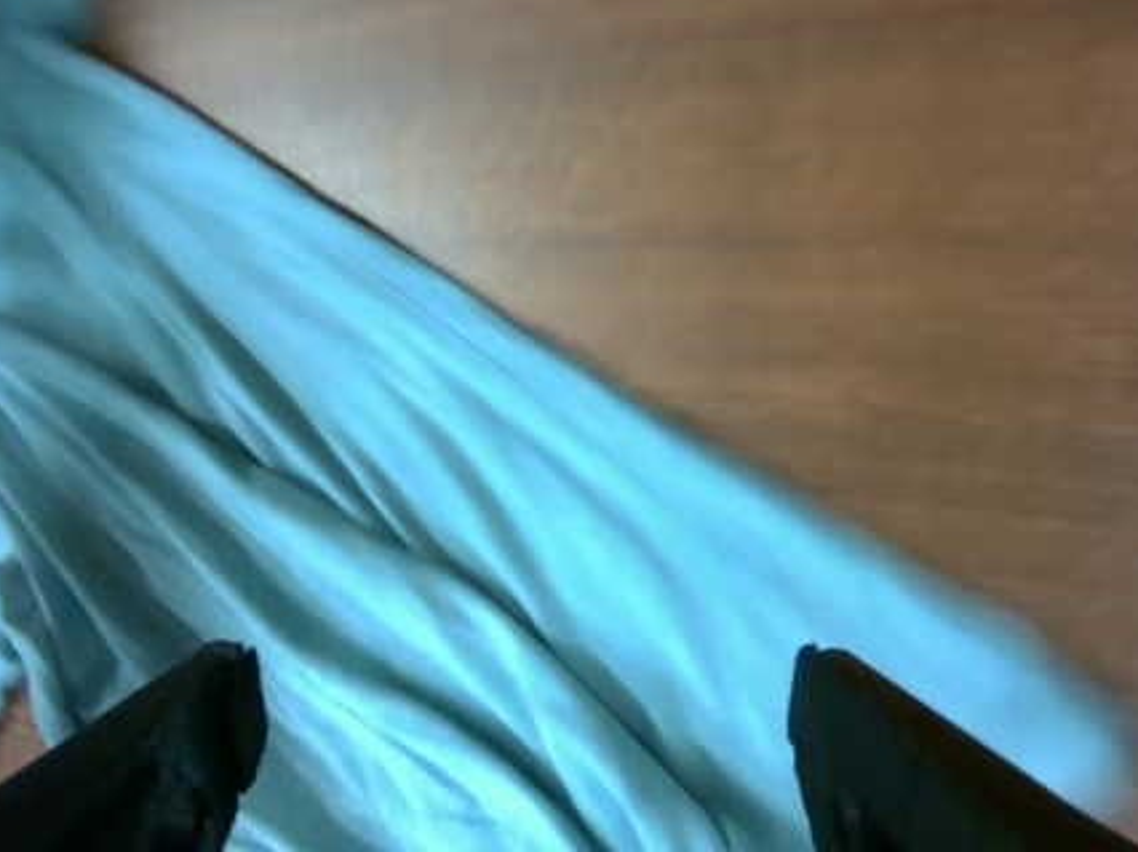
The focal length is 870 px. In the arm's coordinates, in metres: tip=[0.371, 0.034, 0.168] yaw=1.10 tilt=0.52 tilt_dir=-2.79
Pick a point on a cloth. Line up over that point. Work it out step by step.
Cloth: at (164, 426)
Where the gripper would land: (760, 439)
Offset right in the image ≈ -0.248 m
Offset up in the image ≈ -0.013 m
Image right, in the arm's axes = (cos(yaw), sin(yaw)) = (cos(1.10), sin(1.10)) = (0.454, 0.891)
Image up, in the arm's axes = (-sin(yaw), cos(yaw)) = (-0.891, 0.454)
Move = offset right · image right + offset up · image up = -0.248 · (0.454, 0.891) + (-0.013) · (-0.891, 0.454) = (-0.101, -0.227) m
Goal = tip + move = (0.371, 0.034) + (-0.101, -0.227) = (0.270, -0.193) m
Distance to move = √((-0.101)² + (-0.227)²) = 0.248 m
Lined up before moving (within 0.02 m)? 0.248 ≥ 0.02, so no
